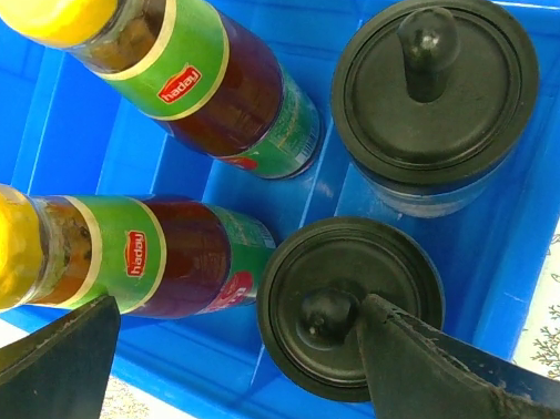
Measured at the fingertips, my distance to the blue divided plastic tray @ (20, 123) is 28.4 cm.
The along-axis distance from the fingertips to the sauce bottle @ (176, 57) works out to 4.9 cm.
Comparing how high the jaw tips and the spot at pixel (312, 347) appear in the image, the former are higher.
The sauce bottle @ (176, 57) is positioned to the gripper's left.
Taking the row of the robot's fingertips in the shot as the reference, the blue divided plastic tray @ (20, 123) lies above it.
